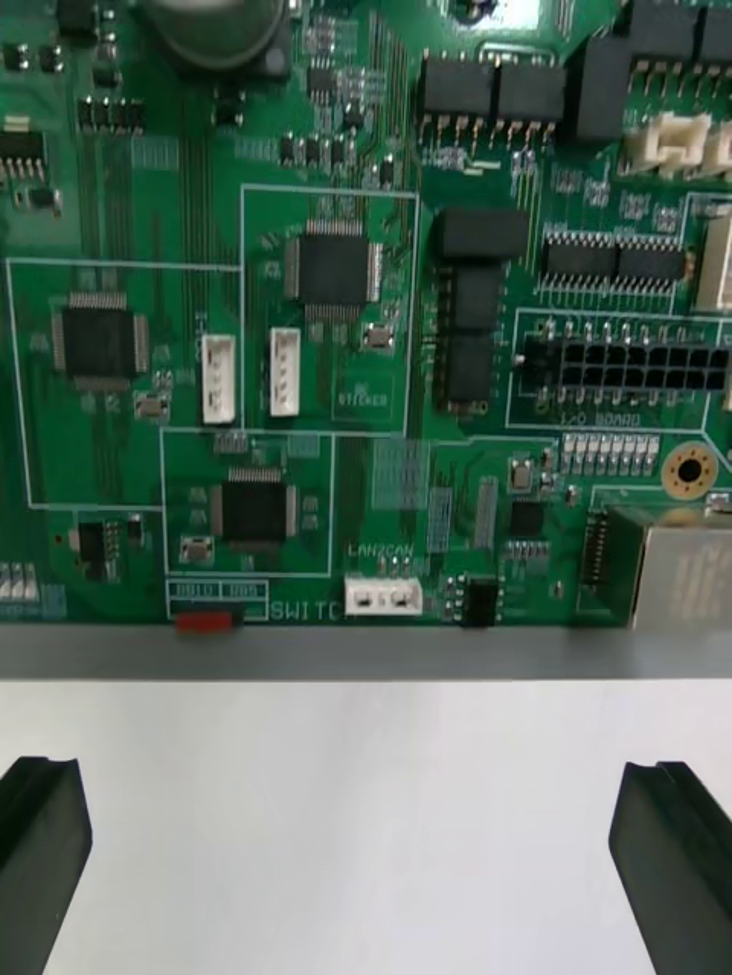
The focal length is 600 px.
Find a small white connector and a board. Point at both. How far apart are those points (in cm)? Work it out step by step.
Small white connector: at (282, 346), depth ≈ 8.7 cm
Board: at (410, 313), depth ≈ 8.9 cm
Gap across the image ≈ 2.0 cm
Depth gap = 8.9 − 8.7 = 0.2 cm
Distance = √(gap across the image² + depth gap²) = √(2.0² + 0.2²) = 2.0 cm
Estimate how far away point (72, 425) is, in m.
0.090
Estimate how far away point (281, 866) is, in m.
0.175
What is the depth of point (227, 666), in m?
0.101
